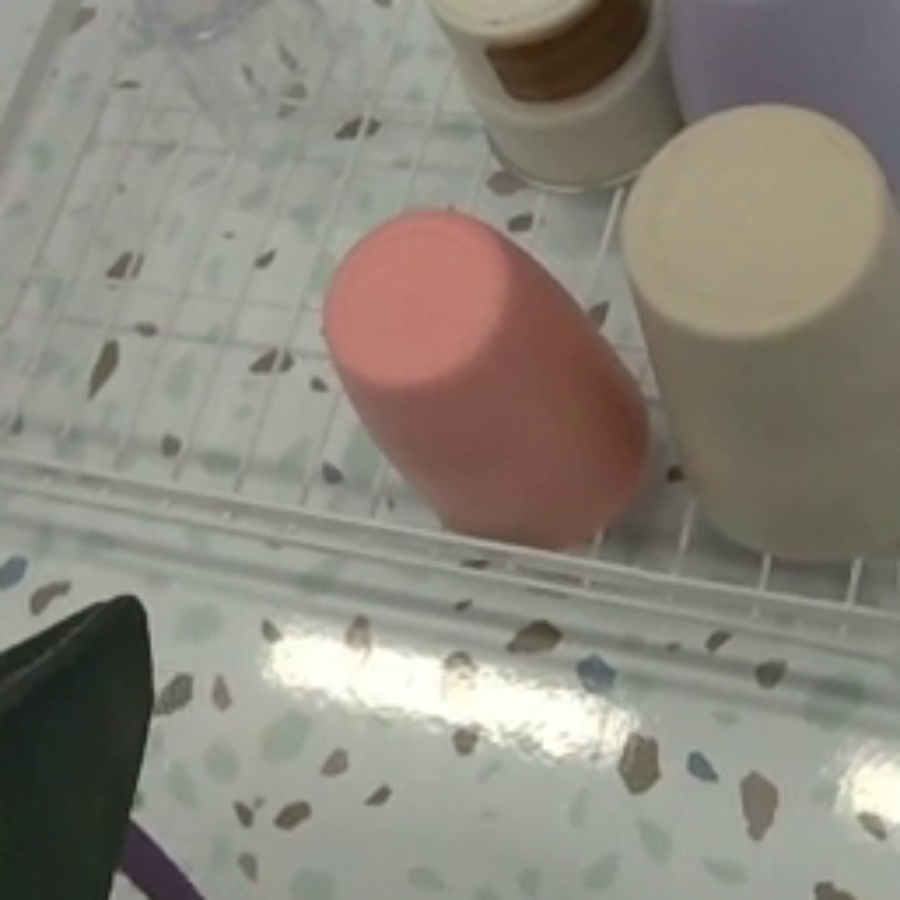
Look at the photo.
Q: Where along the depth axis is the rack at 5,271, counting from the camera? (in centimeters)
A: 60.3 cm from the camera.
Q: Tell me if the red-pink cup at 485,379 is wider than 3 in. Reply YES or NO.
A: NO
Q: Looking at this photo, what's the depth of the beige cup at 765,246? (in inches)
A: 12.0 in or so.
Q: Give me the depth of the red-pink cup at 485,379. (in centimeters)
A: 35.1 cm from the camera.
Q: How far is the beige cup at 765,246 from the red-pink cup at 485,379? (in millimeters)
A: About 83 mm.
